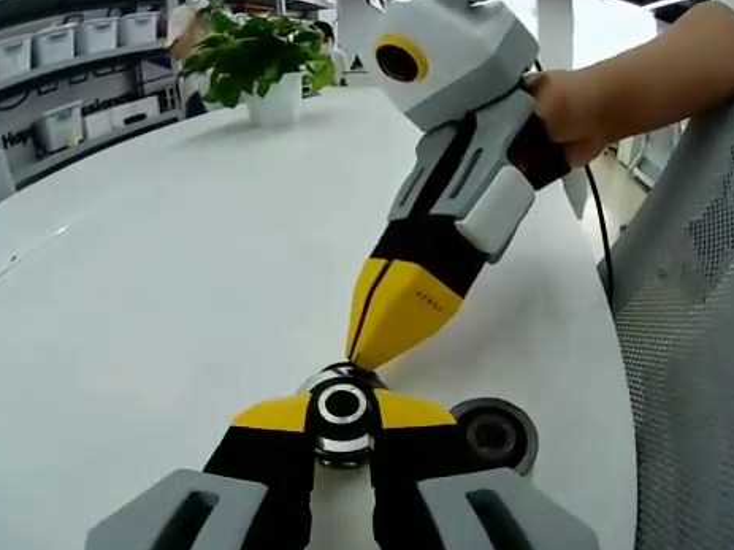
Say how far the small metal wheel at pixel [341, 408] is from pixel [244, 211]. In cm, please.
Roughly 25.0 centimetres
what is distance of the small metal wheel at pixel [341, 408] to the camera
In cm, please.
Roughly 12.8 centimetres
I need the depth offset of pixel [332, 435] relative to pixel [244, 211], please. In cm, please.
Roughly -20.1 centimetres
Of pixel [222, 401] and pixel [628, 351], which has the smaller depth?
Pixel [222, 401]
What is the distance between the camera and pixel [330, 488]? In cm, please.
Roughly 11.3 centimetres
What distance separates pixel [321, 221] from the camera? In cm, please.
Roughly 29.8 centimetres
